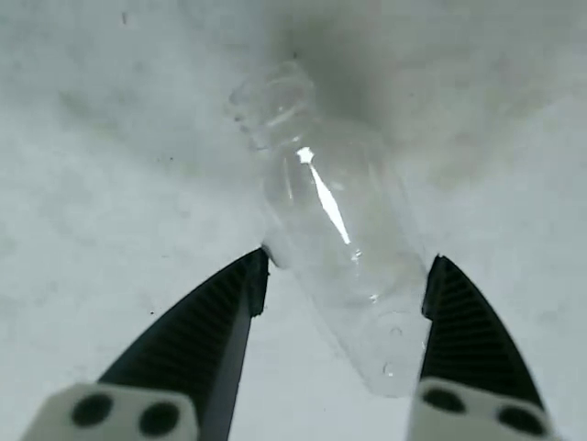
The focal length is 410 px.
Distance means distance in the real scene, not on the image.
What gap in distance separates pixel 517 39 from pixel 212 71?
0.340 ft

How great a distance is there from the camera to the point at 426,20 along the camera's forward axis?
0.13m

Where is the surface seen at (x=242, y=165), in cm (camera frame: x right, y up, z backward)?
(-2.3, 2.1, -16.0)

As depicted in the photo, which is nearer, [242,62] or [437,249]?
[242,62]

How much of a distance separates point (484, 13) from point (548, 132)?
5.8 cm

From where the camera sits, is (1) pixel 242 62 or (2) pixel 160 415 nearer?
(2) pixel 160 415

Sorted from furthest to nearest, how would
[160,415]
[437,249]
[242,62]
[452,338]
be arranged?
[437,249] → [242,62] → [452,338] → [160,415]

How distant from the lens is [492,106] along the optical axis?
0.15 meters

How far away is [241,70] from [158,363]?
0.318 feet

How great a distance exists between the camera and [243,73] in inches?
5.48

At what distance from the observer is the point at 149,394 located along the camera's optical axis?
72 millimetres

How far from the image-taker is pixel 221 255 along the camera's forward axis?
18.2 cm

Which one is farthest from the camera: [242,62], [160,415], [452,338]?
[242,62]

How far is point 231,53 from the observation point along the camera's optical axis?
135 millimetres

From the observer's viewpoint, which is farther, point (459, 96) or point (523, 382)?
point (459, 96)

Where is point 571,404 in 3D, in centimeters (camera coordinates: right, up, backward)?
(19.6, -13.3, -29.9)

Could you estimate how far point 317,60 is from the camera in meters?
0.14

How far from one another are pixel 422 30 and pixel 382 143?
0.04 m

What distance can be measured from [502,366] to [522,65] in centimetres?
10.8

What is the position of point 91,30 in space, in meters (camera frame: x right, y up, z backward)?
(-0.064, 0.058, -0.126)

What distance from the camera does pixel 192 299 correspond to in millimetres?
105

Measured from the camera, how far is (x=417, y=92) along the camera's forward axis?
0.15 metres
